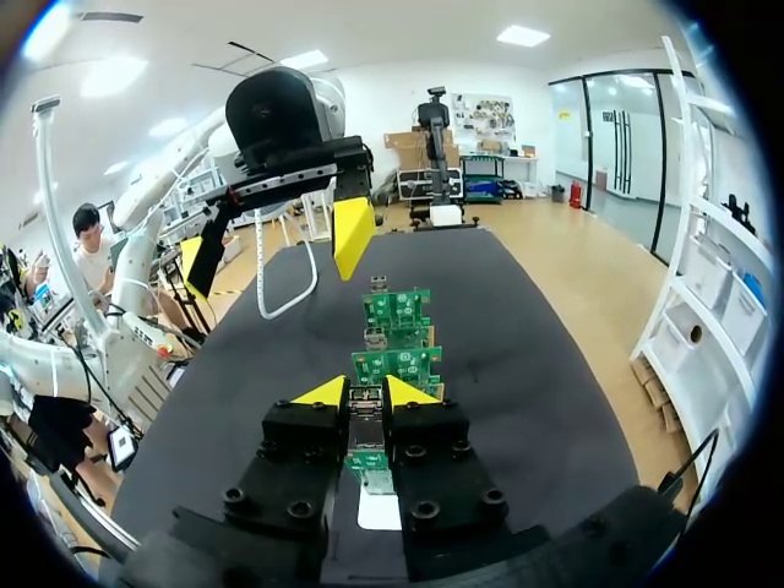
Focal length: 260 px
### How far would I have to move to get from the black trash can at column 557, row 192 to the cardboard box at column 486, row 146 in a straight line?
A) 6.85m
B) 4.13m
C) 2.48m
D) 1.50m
D

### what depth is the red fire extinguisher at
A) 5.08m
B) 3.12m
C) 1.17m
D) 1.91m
B

